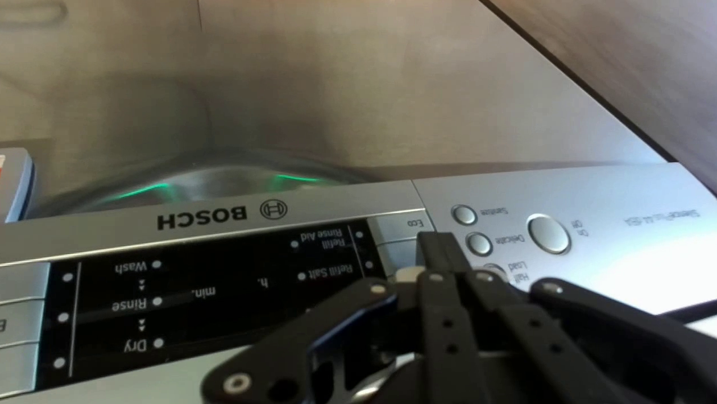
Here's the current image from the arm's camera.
[INFO] distance the Eco button seen at 401,226 to the point at 181,75 (centimetres): 17.5
[INFO] nearest pick (the point at 224,80, the point at 212,374): point at 212,374
[INFO] the Eco button seen at 401,226 range from camera (centimetres): 18.7
